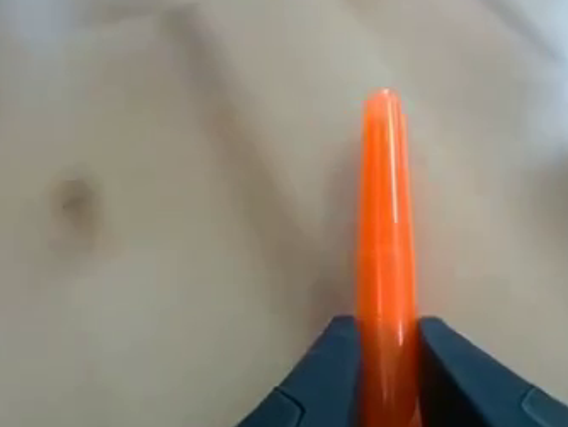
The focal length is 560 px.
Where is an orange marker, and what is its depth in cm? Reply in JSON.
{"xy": [383, 242], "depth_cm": 11.8}
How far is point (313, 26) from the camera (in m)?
0.168
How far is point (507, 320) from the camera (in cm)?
11.8
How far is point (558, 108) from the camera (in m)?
0.152
